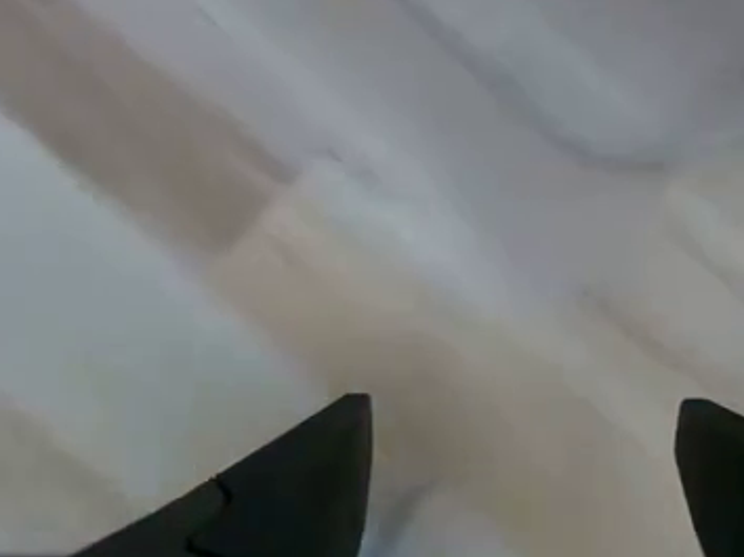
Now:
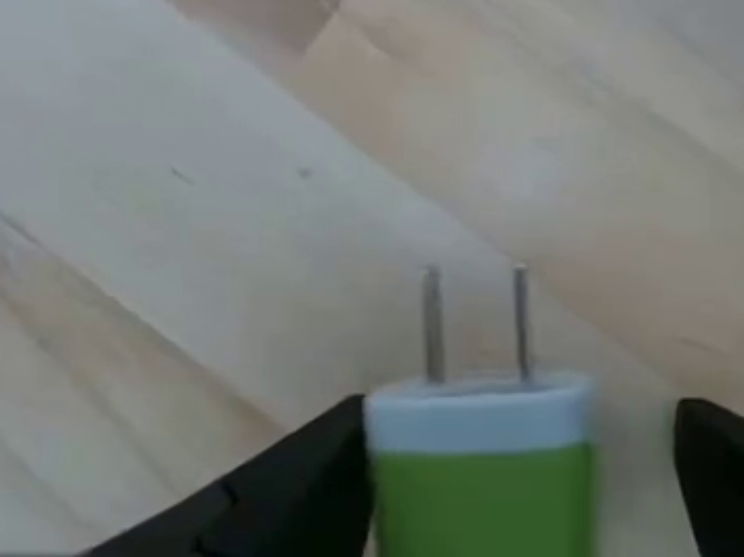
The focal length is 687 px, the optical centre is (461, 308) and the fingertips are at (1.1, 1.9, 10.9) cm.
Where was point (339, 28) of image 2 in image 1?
[253, 242]
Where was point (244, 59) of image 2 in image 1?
[177, 255]
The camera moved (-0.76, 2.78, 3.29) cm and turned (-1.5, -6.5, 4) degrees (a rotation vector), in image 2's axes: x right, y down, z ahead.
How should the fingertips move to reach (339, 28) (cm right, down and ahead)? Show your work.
In image 1: (253, 242)
Lens distortion: small
Corrected for the turn = (253, 242) rotated by (1.5, 6.5, -4) degrees = (331, 238)
Shift in y = 238 - 28 = 210 px
Pixels from centre = 238 - 308 = -70 px
Depth = (focal length * move down - pixels from centre * move ahead) / shift = (687 * 2.78 - (-70) * 3.29) / 210 = (1909.86 - (-230.3)) / 210 = 2140.16 / 210 = 10.2 cm
Right of the camera = (x - centre x) * depth / focal length = (339 - 461) * 10.2 / 687 = -1.8 cm
Down from the camera = (y - centre y) * depth / focal length = (28 - 308) * 10.2 / 687 = -4.2 cm
Offset = (right, down, depth) - fingertips = (-1.8, -4.2, 10.2) - (1.1, 1.9, 10.9) = (-2.9, -6.1, -0.7) cm
Would the fingertips close on that exact spot? no
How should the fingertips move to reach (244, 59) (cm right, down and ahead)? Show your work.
In image 1: (177, 255)
Lens distortion: small
Corrected for the turn = (177, 255) rotated by (1.5, 6.5, -4) degrees = (261, 256)
Shift in y = 256 - 59 = 197 px
Pixels from centre = 256 - 308 = -52 px
Depth = (focal length * move down - pixels from centre * move ahead) / shift = (687 * 2.78 - (-52) * 3.29) / 197 = (1909.86 - (-171.08)) / 197 = 2080.94 / 197 = 10.6 cm
Right of the camera = (x - centre x) * depth / focal length = (244 - 461) * 10.6 / 687 = -3.3 cm
Down from the camera = (y - centre y) * depth / focal length = (59 - 308) * 10.6 / 687 = -3.8 cm
Offset = (right, down, depth) - fingertips = (-3.3, -3.8, 10.6) - (1.1, 1.9, 10.9) = (-4.4, -5.7, -0.3) cm
Would the fingertips close on that exact spot? no
